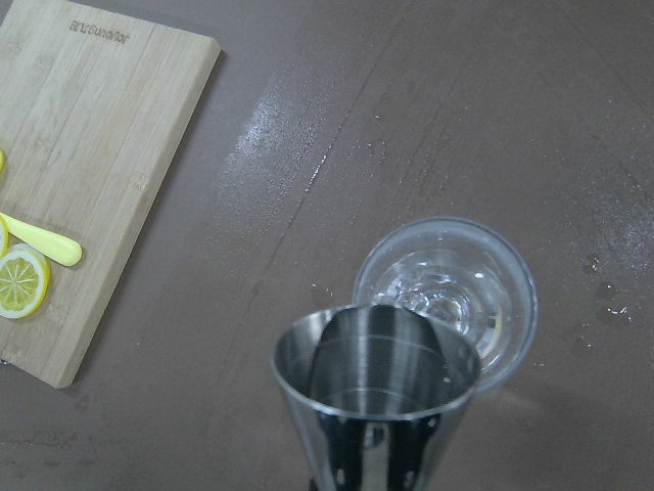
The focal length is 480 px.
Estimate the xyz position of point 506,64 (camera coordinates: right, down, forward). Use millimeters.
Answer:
(142, -146, 378)

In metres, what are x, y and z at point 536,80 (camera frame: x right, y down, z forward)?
(0.164, -0.131, 0.371)

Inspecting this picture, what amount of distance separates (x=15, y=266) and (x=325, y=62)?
1.048 feet

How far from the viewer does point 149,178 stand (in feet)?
1.341

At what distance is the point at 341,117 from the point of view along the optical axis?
399 millimetres

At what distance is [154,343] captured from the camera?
39.5 cm

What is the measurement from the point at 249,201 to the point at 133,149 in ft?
0.378

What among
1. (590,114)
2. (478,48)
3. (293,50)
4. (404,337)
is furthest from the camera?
(293,50)

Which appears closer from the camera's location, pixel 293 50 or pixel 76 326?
pixel 76 326

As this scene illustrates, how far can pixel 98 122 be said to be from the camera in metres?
0.429

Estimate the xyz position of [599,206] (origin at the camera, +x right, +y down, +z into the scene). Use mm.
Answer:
(197, -30, 343)

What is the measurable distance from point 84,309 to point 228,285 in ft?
0.403

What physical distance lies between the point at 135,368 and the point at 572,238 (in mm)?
357

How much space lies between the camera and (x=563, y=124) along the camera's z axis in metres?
0.360

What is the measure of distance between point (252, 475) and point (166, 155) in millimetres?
272

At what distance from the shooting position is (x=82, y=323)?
1.292 ft

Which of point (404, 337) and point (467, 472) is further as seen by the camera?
point (467, 472)

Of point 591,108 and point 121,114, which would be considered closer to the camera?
point 591,108

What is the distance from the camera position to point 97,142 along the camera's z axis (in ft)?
1.396

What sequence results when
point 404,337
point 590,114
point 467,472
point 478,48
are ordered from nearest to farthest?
point 404,337
point 467,472
point 590,114
point 478,48

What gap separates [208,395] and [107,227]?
166 millimetres

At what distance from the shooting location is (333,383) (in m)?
0.184

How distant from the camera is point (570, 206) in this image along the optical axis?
34.8cm
